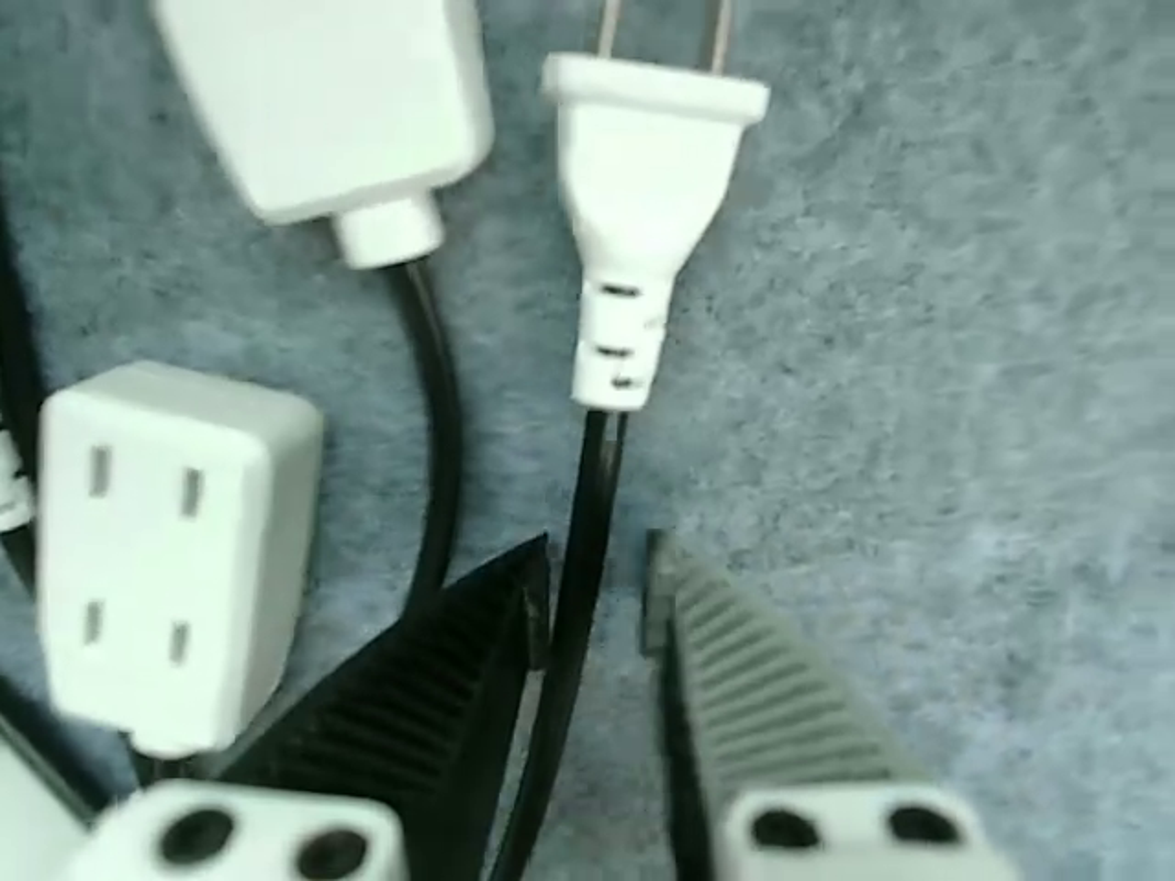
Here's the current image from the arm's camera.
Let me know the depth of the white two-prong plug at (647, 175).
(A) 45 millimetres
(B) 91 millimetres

(B) 91 millimetres

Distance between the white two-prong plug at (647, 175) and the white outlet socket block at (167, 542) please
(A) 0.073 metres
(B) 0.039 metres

(A) 0.073 metres

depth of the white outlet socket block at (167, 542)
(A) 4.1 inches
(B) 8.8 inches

(A) 4.1 inches

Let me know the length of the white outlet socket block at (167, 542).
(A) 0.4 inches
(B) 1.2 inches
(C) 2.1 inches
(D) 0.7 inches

(C) 2.1 inches

